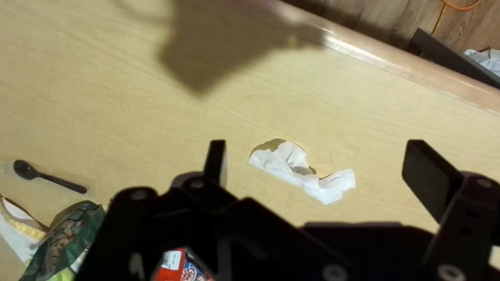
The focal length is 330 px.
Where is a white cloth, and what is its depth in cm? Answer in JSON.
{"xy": [304, 179], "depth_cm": 45.4}
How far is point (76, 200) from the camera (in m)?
0.596
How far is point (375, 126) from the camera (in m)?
0.440
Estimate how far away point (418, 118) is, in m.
0.425
